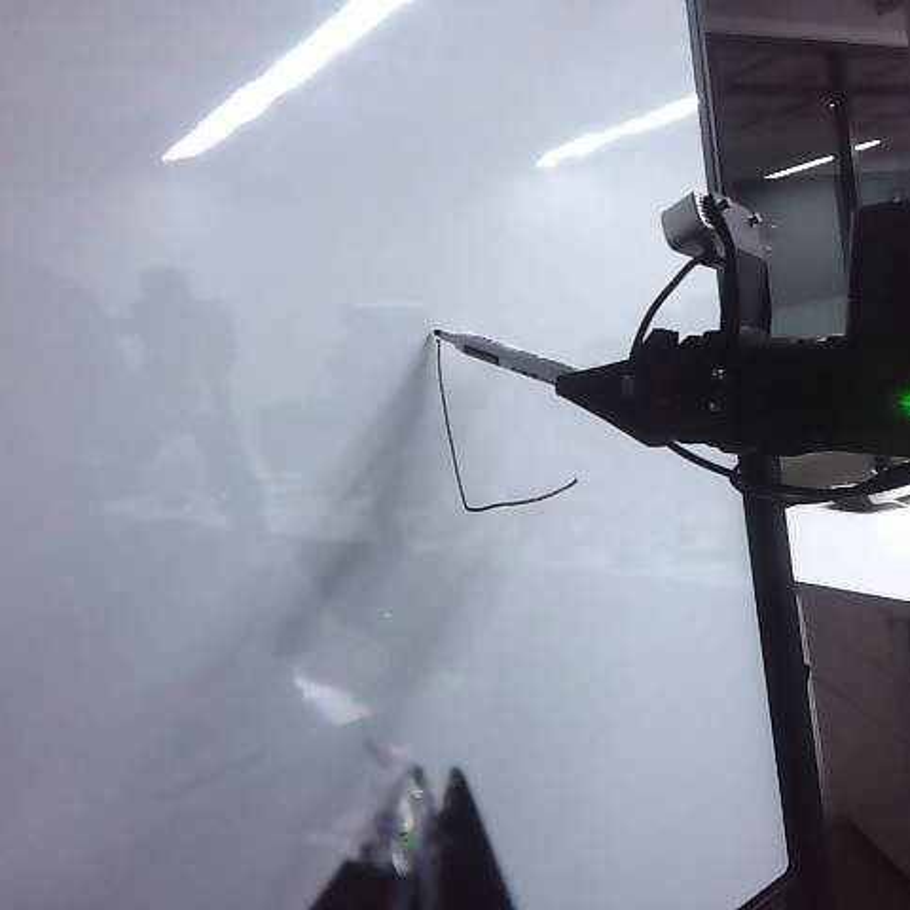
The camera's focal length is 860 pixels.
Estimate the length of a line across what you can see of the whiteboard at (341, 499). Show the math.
Real span ≈ 47.0 cm
Edge pixels: (341, 54), (341, 861)
Apparent span = 861 − 54 = 807 px
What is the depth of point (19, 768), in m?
0.400
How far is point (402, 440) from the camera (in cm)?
52.7
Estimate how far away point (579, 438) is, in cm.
62.2
